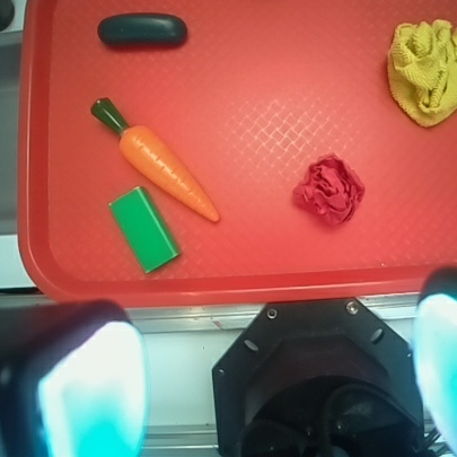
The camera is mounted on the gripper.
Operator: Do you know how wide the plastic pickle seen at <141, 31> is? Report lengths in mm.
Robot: ~24mm
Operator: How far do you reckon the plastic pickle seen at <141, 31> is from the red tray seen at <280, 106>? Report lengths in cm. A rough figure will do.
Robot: ~12cm
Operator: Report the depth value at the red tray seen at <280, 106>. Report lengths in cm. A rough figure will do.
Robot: ~30cm
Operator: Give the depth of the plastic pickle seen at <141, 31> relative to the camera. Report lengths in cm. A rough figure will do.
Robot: ~28cm
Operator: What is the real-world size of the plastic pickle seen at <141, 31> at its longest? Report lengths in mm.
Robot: ~71mm
